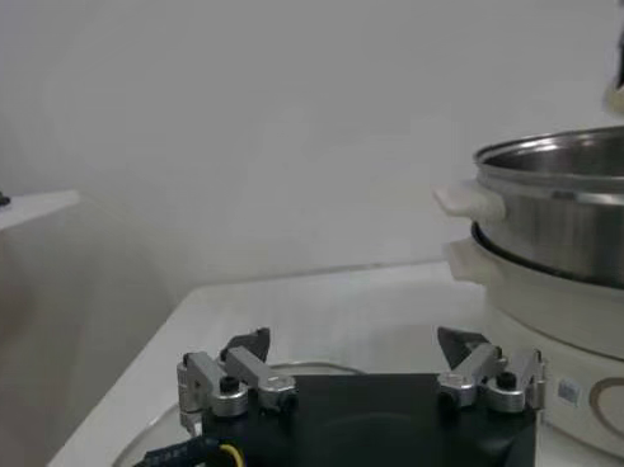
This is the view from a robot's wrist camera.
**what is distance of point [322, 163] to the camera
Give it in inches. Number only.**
27.3

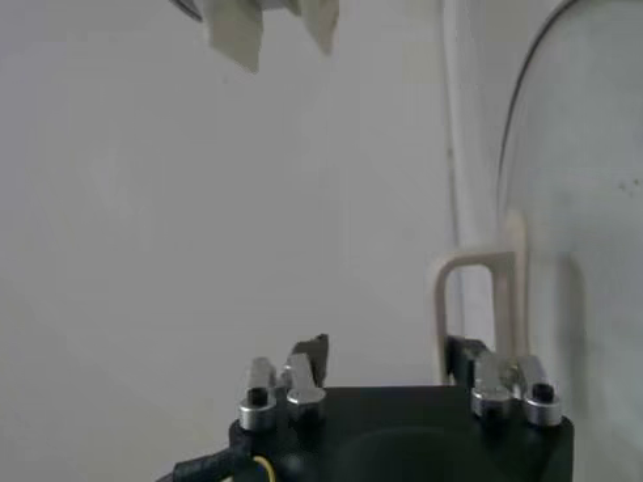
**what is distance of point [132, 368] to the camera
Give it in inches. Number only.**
28.2

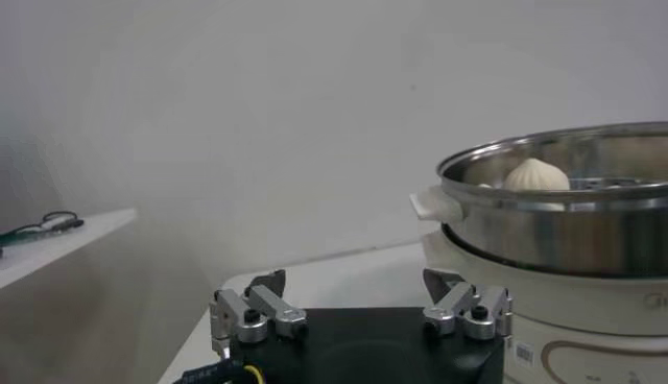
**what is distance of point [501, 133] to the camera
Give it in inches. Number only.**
27.3

